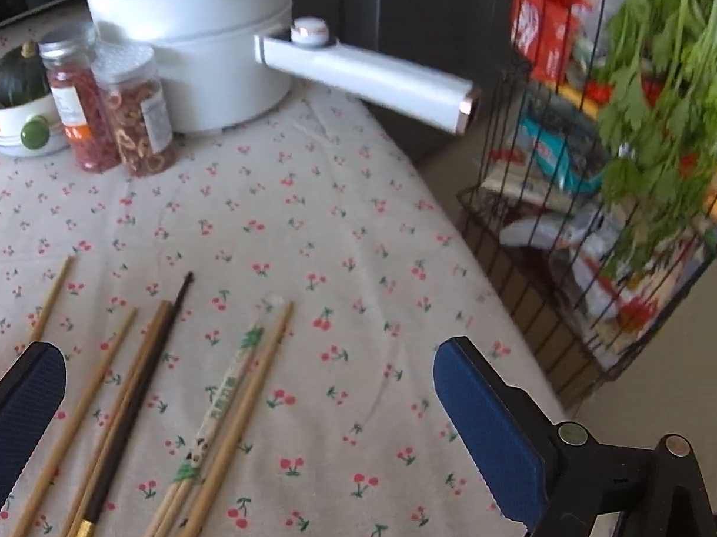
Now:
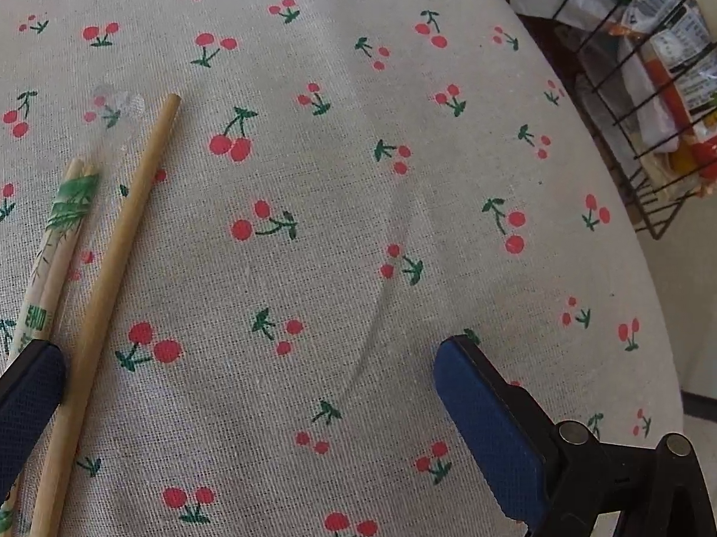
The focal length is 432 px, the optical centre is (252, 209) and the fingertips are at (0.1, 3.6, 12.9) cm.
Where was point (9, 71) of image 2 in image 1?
[212, 278]
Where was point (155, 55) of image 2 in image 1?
[288, 282]
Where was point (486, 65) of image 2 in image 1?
[445, 286]
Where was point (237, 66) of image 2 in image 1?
[326, 290]
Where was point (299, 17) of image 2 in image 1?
[355, 267]
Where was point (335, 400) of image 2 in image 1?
[360, 423]
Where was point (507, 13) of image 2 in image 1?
[465, 255]
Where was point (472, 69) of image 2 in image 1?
[437, 288]
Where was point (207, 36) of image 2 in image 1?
[313, 275]
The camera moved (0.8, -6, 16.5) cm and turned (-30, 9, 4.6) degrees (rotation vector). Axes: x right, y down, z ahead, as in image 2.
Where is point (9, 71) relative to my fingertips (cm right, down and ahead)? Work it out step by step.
Match in image 1: (212, 278)
Lens distortion: too large to triangulate
Depth by eye ~ 13.6 cm
Right of the camera ~ -9.0 cm
Down from the camera ~ -5.1 cm
Offset = (right, down, depth) - fingertips = (-9.0, -5.1, 13.6) - (0.1, 3.6, 12.9) = (-9.1, -8.7, 0.7) cm
Between the fingers? no
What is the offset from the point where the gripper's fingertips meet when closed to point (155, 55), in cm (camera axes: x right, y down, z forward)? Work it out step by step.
Match in image 1: (288, 282)
Lens distortion: too large to triangulate
Depth by eye ~ 13.7 cm
Right of the camera ~ -3.3 cm
Down from the camera ~ -5.2 cm
Offset = (right, down, depth) - fingertips = (-3.3, -5.2, 13.7) - (0.1, 3.6, 12.9) = (-3.4, -8.8, 0.8) cm
Between the fingers? no
